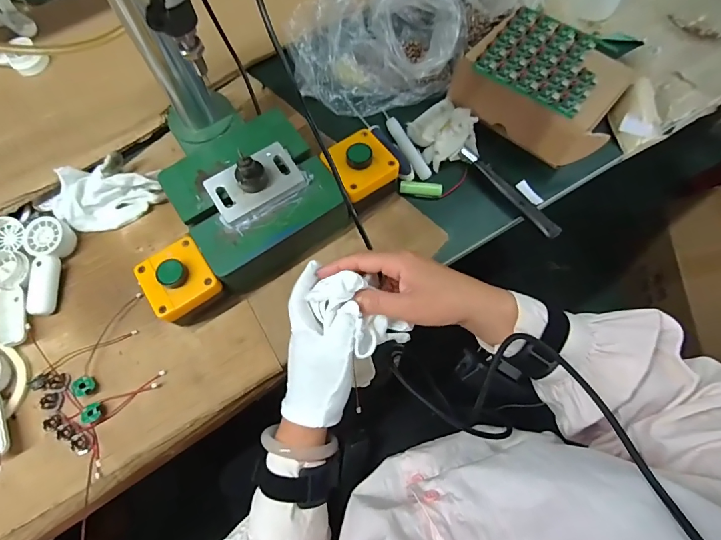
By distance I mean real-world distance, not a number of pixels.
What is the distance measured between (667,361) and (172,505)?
1.14 metres

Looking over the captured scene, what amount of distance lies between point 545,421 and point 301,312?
285mm

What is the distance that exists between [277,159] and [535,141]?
30.1 centimetres

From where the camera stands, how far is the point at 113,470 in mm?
403

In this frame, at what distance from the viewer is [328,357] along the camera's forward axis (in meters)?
0.35

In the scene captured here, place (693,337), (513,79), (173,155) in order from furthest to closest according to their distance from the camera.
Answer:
1. (693,337)
2. (173,155)
3. (513,79)

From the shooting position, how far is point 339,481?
1.264 ft

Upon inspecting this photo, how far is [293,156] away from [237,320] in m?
0.19

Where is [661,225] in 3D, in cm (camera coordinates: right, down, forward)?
(71.1, -10.7, 99.1)

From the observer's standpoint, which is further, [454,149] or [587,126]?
[454,149]

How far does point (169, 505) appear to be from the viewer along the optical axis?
1.03 metres

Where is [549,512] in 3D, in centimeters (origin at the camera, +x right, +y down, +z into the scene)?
(12.1, 15.6, 27.1)

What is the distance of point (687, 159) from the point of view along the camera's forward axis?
1467 mm

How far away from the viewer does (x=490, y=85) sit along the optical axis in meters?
0.46

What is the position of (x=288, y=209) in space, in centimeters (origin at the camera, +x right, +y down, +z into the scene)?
(-7.8, -6.6, 42.9)

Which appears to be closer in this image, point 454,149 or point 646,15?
point 454,149

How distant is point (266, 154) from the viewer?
436 mm

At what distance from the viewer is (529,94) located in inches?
17.75

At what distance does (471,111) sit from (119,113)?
46.9 centimetres

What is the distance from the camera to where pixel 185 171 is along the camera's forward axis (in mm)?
443

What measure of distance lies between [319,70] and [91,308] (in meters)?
0.39

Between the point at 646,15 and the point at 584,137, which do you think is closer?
the point at 584,137

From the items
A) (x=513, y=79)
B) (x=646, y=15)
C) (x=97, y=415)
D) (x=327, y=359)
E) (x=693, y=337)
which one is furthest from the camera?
(x=693, y=337)
